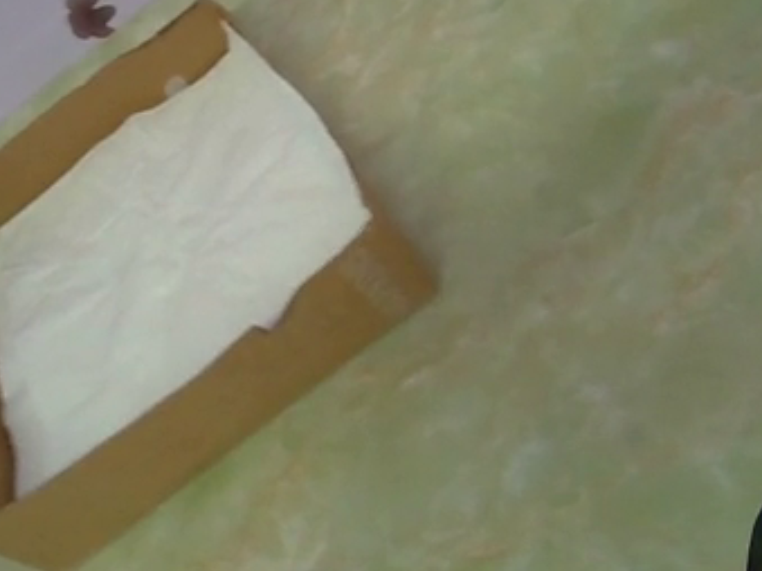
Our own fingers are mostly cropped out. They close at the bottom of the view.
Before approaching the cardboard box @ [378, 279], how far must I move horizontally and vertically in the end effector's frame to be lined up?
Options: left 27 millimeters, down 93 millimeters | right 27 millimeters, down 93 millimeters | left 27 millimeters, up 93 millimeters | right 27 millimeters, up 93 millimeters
right 27 millimeters, down 93 millimeters
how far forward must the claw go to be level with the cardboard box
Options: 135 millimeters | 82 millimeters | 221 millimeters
221 millimeters
